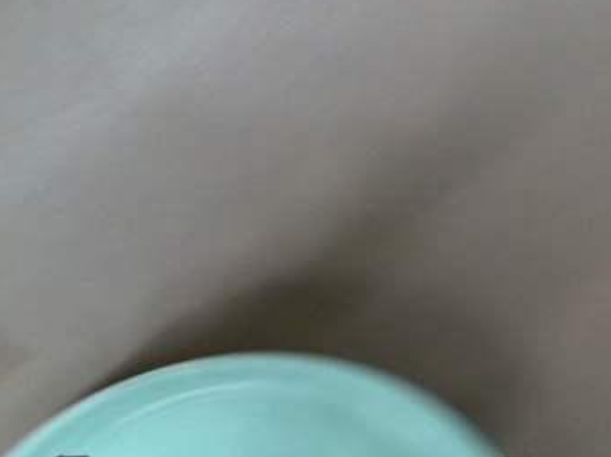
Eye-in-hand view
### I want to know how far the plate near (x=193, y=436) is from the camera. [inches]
9.1

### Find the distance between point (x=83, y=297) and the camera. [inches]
9.0

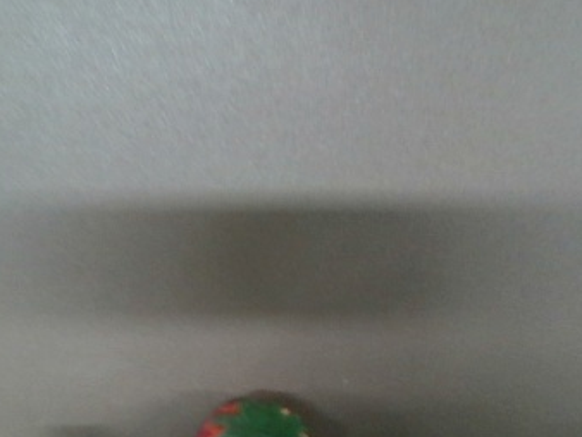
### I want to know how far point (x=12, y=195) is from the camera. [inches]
6.5

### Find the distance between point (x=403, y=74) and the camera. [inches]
6.6

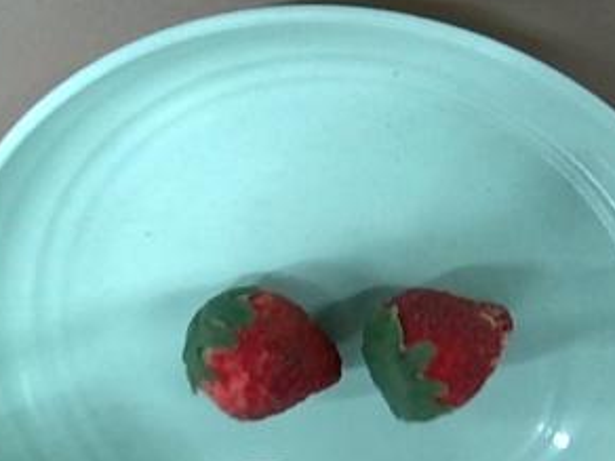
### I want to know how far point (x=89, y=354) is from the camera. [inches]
8.9

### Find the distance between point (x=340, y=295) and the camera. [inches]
8.3

